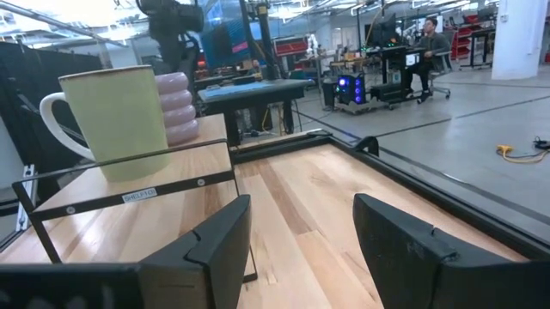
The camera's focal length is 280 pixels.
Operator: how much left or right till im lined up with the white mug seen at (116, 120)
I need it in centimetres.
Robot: Approximately 18 cm left.
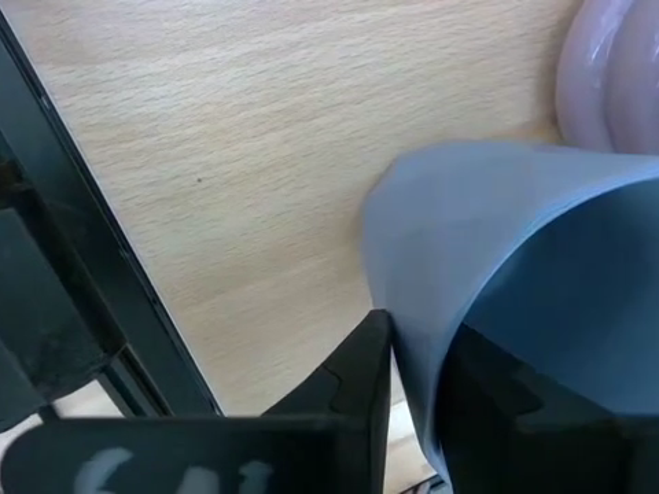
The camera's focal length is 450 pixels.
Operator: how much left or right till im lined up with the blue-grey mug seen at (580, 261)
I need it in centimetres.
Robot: Approximately 6 cm right.
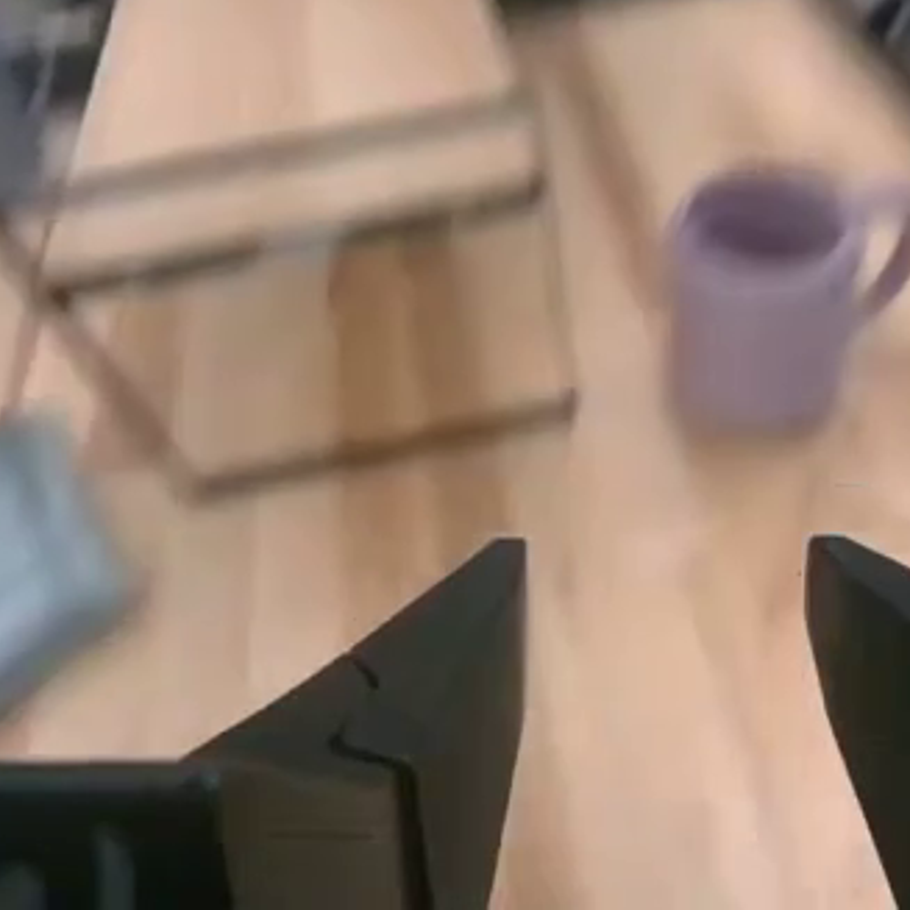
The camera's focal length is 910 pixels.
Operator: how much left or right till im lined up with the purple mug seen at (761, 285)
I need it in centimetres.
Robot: Approximately 6 cm right.
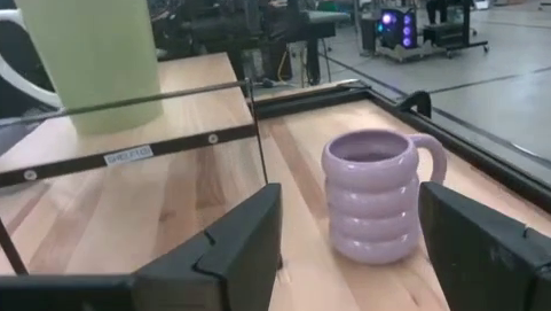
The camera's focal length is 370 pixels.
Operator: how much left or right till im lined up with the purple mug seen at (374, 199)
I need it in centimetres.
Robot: Approximately 4 cm right.
